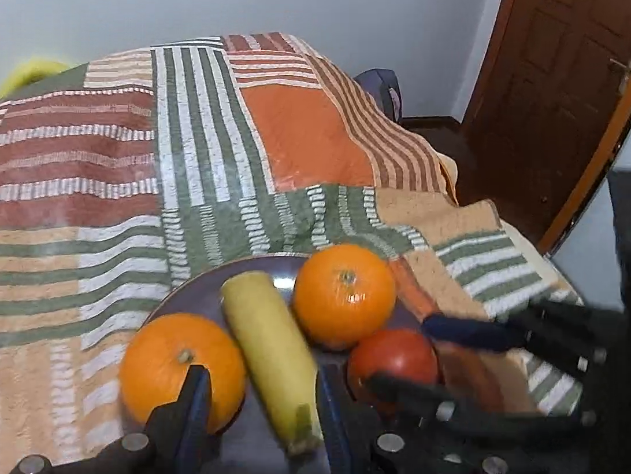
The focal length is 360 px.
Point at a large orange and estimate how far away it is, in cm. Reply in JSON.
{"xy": [158, 359], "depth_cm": 16.0}
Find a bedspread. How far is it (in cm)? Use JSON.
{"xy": [136, 171], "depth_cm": 31.2}
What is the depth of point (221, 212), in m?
0.313
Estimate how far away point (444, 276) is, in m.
0.269
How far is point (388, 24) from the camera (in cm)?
116.4
